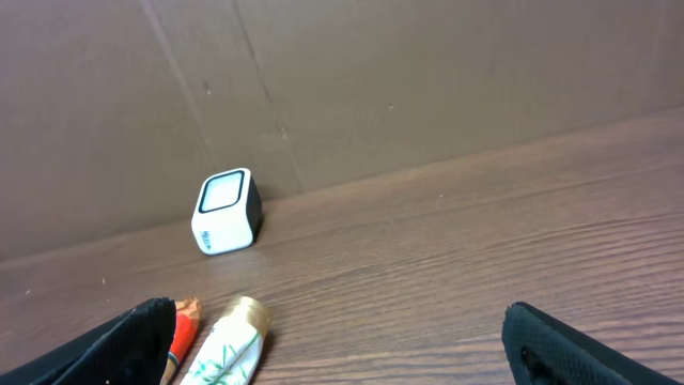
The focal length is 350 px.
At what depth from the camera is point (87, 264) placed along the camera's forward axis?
0.65 m

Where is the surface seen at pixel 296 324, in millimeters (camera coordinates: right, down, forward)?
(-44, 138, 358)

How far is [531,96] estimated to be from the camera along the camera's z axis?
563mm

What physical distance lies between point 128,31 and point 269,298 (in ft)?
1.63

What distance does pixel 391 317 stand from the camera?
332 mm

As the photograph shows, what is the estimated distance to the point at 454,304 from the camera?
0.32 metres

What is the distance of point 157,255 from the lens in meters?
0.60

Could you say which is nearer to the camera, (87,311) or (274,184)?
(87,311)

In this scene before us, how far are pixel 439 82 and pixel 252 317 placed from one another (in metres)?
0.45

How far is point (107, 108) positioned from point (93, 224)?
0.912ft

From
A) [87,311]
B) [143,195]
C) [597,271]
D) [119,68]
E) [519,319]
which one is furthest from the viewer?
[143,195]

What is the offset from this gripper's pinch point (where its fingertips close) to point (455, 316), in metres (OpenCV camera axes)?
(0.106, 0.078, 0.216)

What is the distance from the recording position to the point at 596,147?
1.660 ft

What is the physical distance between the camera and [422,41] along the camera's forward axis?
0.54m

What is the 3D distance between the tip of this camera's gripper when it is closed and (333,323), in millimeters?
268

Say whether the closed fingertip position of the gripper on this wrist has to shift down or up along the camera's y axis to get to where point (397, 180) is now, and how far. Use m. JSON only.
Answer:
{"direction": "up", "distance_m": 0.053}

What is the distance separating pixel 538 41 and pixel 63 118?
83.8cm

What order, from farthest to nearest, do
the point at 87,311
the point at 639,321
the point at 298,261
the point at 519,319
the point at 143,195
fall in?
the point at 143,195, the point at 87,311, the point at 298,261, the point at 639,321, the point at 519,319

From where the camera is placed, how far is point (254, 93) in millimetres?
595

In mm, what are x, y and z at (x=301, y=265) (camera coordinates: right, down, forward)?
(-48, 96, 448)

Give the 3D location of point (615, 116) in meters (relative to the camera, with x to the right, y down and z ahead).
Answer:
(0.456, -0.124, 0.567)

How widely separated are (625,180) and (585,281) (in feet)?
0.64

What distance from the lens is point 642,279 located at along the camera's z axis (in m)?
0.29

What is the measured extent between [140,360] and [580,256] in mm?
378

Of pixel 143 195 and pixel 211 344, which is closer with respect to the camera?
pixel 211 344

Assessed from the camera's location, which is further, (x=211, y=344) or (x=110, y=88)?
(x=110, y=88)

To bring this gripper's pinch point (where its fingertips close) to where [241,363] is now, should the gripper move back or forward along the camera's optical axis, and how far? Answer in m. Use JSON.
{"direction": "forward", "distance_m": 0.198}
